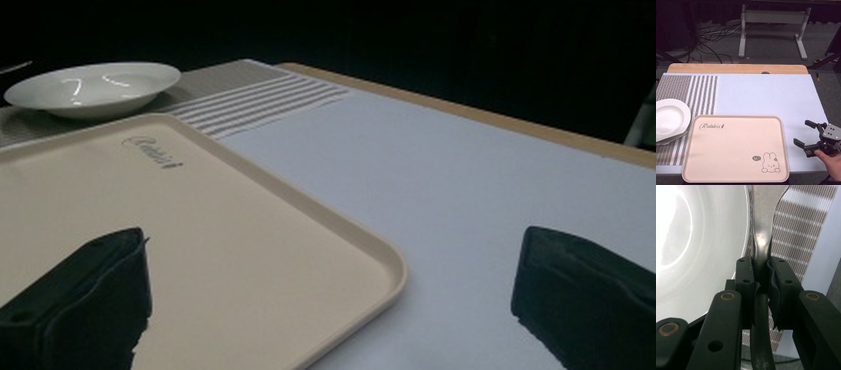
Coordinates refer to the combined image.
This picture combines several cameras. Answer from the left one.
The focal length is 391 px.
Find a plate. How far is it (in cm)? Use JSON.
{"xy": [85, 86], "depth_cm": 56.3}
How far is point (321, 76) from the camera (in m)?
0.65
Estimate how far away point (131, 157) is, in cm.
39.0
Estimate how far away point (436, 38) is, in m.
1.42
